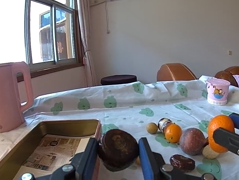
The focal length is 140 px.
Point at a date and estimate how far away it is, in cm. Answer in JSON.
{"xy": [182, 162], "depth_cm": 17.4}
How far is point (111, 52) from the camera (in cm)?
254.2
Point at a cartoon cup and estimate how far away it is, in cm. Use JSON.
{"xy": [218, 91], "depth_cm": 40.7}
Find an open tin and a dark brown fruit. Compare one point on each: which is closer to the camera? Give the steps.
Open tin: at (8, 164), depth ~ 16.4 cm
Dark brown fruit: at (117, 150), depth ~ 10.9 cm
Comparison: 10.9 < 16.4
Closer: dark brown fruit
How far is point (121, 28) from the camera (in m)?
2.357
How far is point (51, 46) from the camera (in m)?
1.683
